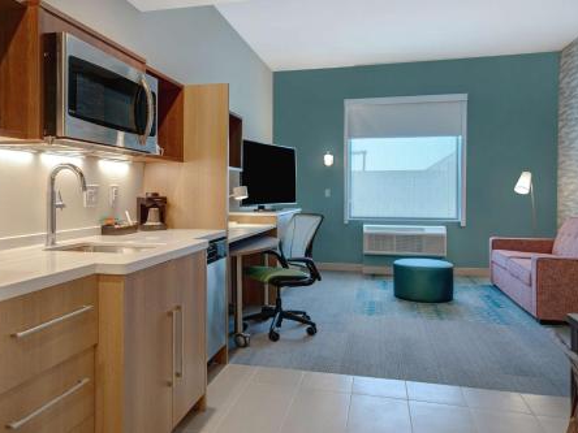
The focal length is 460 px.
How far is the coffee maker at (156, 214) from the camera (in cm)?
294.1
